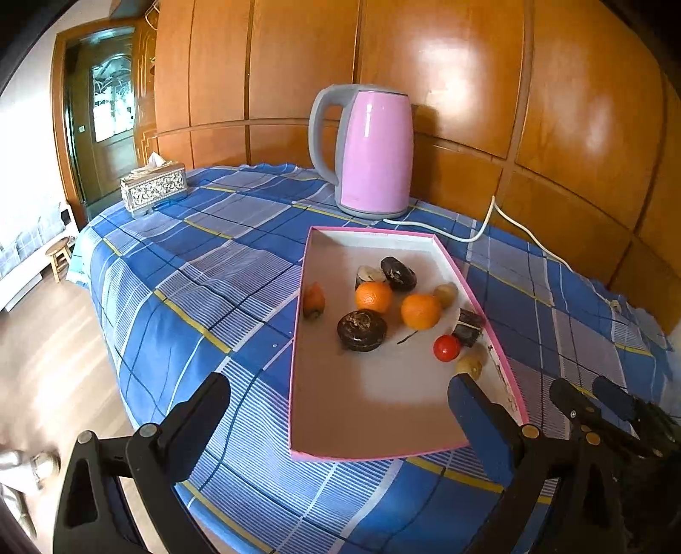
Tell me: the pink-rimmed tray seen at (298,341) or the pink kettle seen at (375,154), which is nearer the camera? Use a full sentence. Weighing the pink-rimmed tray seen at (298,341) against the pink kettle seen at (375,154) for camera distance, the nearer is the pink-rimmed tray.
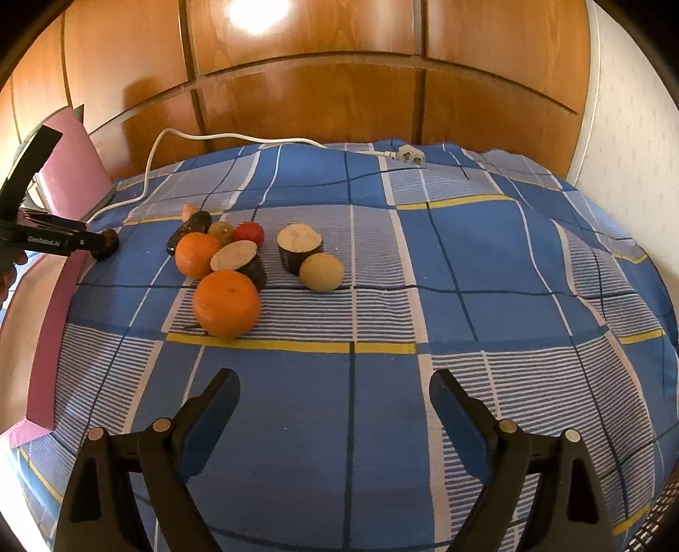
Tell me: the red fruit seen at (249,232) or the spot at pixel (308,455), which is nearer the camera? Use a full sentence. Weighing the red fruit seen at (249,232) against the spot at pixel (308,455) for camera distance, the nearer is the spot at pixel (308,455).
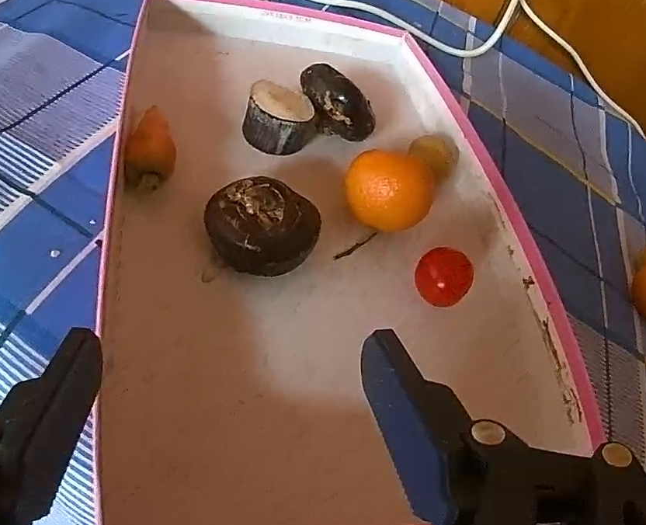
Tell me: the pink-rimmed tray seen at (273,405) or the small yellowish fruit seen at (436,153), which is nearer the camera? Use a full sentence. Weighing the pink-rimmed tray seen at (273,405) against the small yellowish fruit seen at (436,153) for camera distance, the nearer is the pink-rimmed tray.
